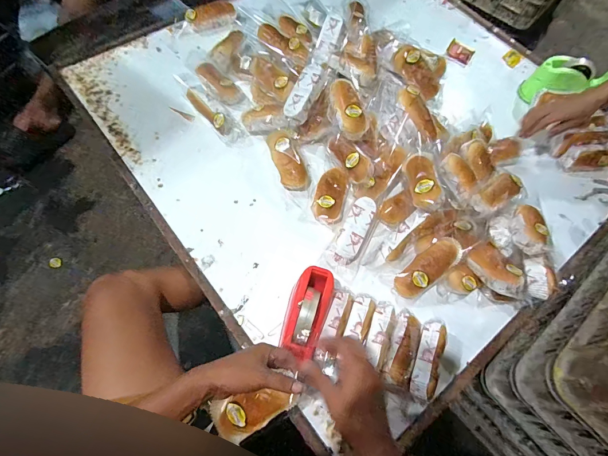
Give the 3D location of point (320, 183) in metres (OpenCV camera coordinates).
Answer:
(0.036, -0.101, 0.736)

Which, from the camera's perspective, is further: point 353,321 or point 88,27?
point 88,27

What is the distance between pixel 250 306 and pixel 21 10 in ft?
5.208

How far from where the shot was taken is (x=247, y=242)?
709 mm

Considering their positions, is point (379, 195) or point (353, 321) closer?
point (353, 321)

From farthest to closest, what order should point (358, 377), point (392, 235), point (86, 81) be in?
point (86, 81)
point (392, 235)
point (358, 377)

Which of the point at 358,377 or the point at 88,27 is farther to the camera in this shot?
the point at 88,27

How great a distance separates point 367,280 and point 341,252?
3.28 inches

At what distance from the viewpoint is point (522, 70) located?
105.2 centimetres

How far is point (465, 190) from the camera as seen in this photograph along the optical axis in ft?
2.333

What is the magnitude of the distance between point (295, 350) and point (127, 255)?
0.754m

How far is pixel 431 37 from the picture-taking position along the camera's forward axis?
1.082 meters

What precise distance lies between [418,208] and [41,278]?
3.447 feet

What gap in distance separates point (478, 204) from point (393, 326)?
30.7 centimetres

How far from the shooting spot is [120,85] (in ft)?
2.761

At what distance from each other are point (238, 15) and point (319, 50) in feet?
0.941

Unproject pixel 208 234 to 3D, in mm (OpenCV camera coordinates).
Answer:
(-211, 15, 703)

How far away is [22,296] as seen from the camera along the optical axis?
89.7 centimetres

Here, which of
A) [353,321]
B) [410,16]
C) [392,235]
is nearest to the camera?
[353,321]

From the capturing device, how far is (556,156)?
858mm

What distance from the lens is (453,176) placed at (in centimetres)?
72.0

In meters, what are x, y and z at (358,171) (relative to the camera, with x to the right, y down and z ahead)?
(0.118, -0.121, 0.708)

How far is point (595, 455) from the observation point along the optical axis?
499mm
